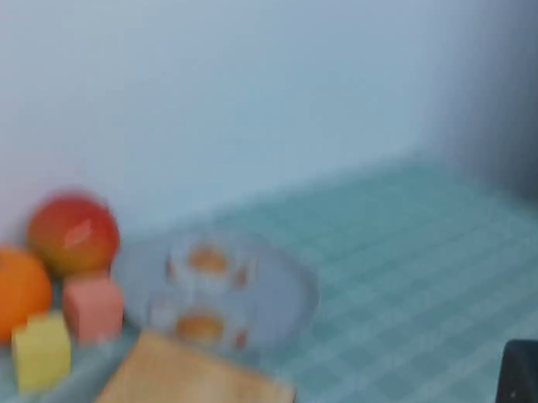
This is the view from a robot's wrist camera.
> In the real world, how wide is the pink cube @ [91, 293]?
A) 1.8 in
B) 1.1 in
A) 1.8 in
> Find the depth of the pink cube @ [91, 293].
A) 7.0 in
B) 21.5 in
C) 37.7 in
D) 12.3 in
B) 21.5 in
